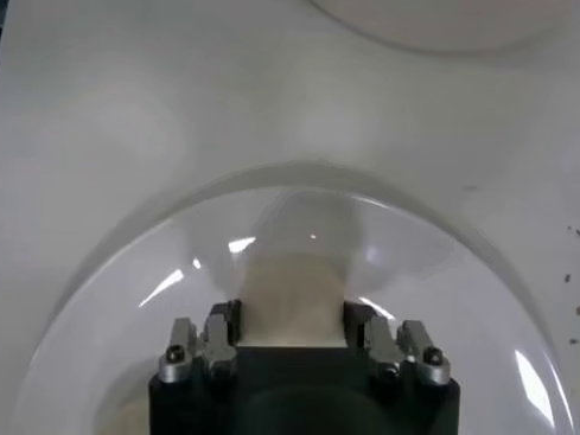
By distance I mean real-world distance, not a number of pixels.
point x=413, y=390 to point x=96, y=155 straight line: 22.8 cm
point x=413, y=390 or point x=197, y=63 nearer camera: point x=413, y=390
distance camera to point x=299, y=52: 26.8 cm
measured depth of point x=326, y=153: 26.0 cm
